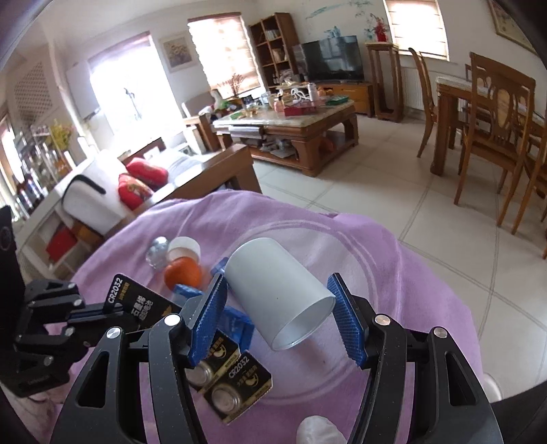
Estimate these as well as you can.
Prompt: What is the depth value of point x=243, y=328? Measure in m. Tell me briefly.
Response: The camera is 0.114m from point x=243, y=328.

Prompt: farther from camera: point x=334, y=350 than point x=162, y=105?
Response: No.

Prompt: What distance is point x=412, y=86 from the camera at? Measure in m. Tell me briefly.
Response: Roughly 1.942m from the viewpoint.

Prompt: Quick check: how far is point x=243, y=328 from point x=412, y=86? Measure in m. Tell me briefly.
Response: I get 3.332m.

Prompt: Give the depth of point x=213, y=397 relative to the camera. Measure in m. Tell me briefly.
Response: Estimated at 0.088m.

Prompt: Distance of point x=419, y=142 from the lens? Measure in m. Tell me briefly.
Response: It's about 1.709m away.

